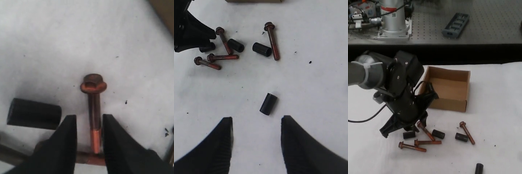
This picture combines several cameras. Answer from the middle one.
> open gripper how much for the lone sleeve located at 268,104?
1.9 cm
> The lone sleeve located at 268,104: how long?
3.5 cm
